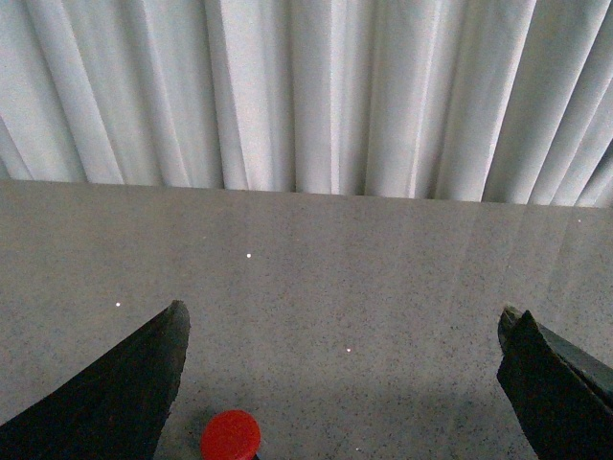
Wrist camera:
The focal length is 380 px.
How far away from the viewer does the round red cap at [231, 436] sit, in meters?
approximately 0.246 m
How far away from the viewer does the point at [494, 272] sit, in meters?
approximately 0.510 m
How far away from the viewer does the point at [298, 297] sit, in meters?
approximately 0.466 m
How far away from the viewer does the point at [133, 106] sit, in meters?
approximately 0.656 m
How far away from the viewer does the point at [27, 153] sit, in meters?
approximately 0.704 m
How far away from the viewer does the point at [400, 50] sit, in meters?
approximately 0.552 m
